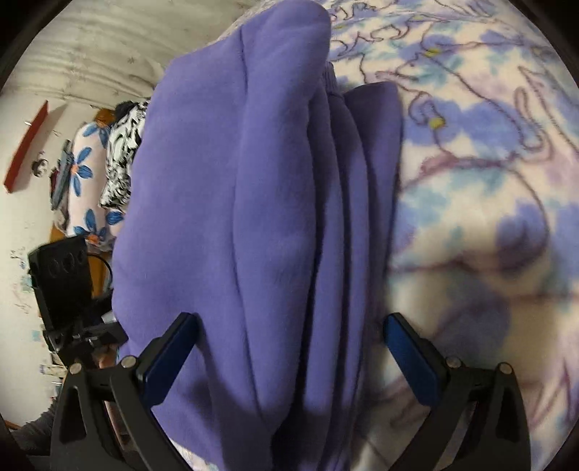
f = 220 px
The z-distance from the camera to pixel column 136, row 267 is 4 inches.
Checking pixel column 266, row 246 against pixel column 207, row 179, the farther from the camera turns out to be pixel column 207, row 179.
The z-distance from the camera to pixel column 214, row 374 is 3 inches.
